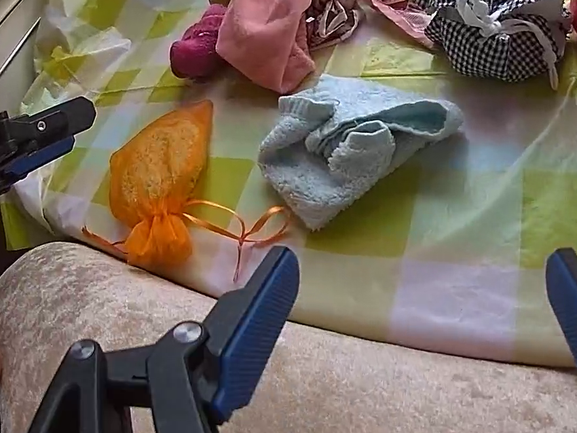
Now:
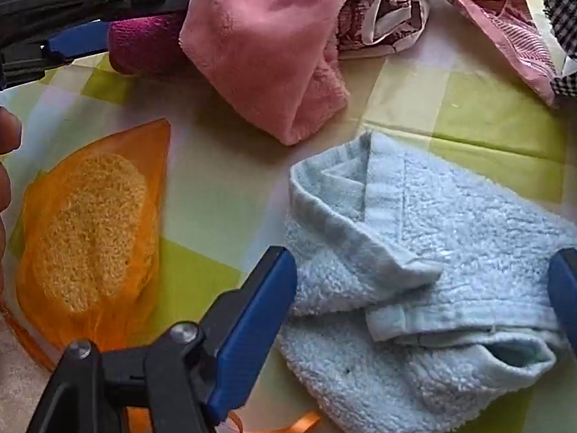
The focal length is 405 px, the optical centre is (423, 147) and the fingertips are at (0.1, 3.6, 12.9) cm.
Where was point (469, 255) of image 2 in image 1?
[353, 102]
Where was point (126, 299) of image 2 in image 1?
[186, 179]
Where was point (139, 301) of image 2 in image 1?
[194, 182]
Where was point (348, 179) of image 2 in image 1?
[305, 93]
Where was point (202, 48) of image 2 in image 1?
[229, 49]
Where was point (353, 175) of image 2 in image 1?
[309, 92]
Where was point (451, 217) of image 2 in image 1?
[348, 93]
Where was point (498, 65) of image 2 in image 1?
[401, 35]
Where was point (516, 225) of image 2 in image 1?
[388, 97]
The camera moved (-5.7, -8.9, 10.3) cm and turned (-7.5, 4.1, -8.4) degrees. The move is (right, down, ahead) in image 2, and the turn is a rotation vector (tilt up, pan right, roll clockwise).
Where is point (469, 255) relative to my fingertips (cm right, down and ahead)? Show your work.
Same point in image 1: (353, 102)
Lens distortion: small
With the camera's turn undone = (353, 102) rotated by (7.5, -4.1, 8.4) degrees = (332, 34)
Disparity in y = 34 - 255 = -221 px
Pixels from centre = 34 - 147 = -113 px
Depth = (focal length × move down - pixels from centre × move ahead) / disparity = (405 × (-8.9) - (-113) × 10.3) / (-221) = (-3604.5 - (-1163.9)) / (-221) = -2440.6 / (-221) = 11.0 cm
Right of the camera = (x - centre x) × depth / focal length = (469 - 423) × 11.0 / 405 = 1.2 cm
Down from the camera = (y - centre y) × depth / focal length = (255 - 147) × 11.0 / 405 = 2.9 cm
From the fingertips = (right, down, depth) - fingertips = (1.2, 2.9, 11.0) - (0.1, 3.6, 12.9) = (1.1, -0.7, -1.9) cm
If I closed now, would that point be between the fingertips? maybe
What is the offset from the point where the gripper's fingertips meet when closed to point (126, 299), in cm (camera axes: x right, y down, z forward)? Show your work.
Same point in image 1: (186, 179)
Lens distortion: too large to triangulate
Estimated depth ≈ 11.2 cm
Right of the camera ≈ -11.0 cm
Down from the camera ≈ 5.7 cm
From the fingertips = (right, down, depth) - fingertips = (-11.0, 5.7, 11.2) - (0.1, 3.6, 12.9) = (-11.1, 2.1, -1.7) cm
If I closed now, would that point be between the fingertips? no
